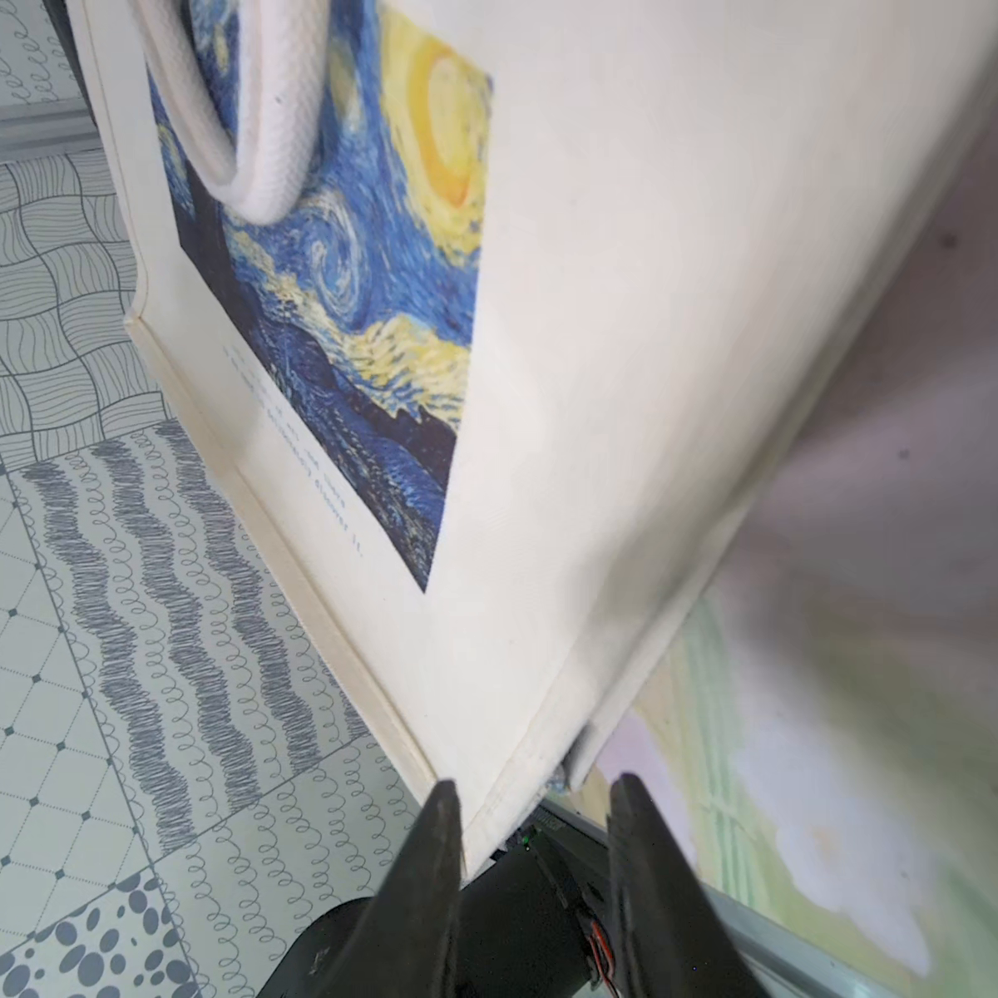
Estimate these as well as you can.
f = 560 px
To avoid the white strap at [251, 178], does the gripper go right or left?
right
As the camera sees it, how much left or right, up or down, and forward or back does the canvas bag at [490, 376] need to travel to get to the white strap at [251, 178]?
62 millimeters left / 52 millimeters up / 30 millimeters forward
